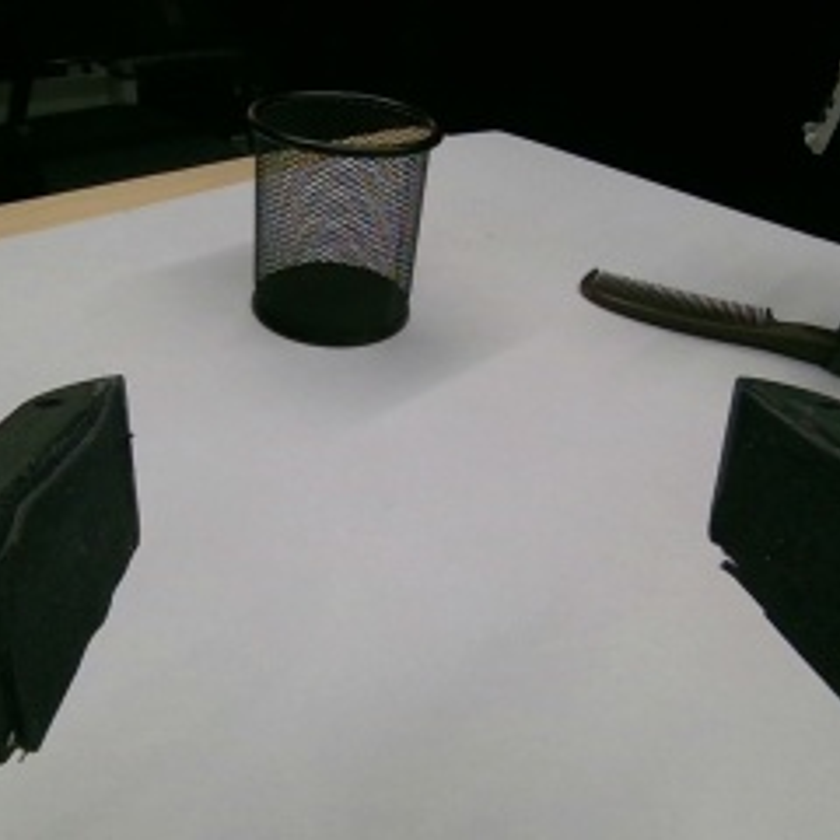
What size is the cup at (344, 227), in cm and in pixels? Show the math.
Actual size ≈ 12.6 cm
Opposite edges: (344, 92), (344, 344)
Apparent size = 344 − 92 = 252 px
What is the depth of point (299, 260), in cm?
35.2
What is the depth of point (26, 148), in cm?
100.7
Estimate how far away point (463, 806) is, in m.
0.197
